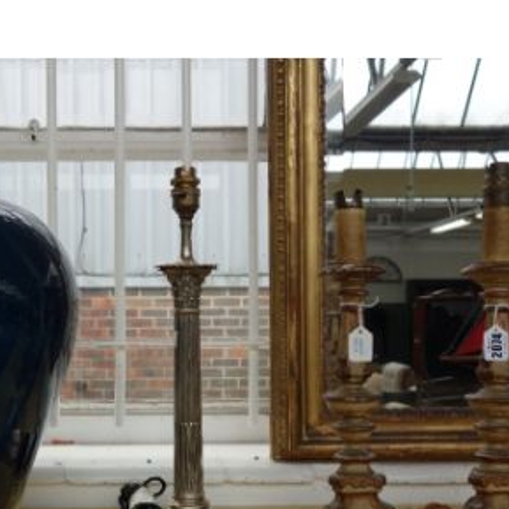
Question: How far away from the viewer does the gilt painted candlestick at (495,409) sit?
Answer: 1.21 meters

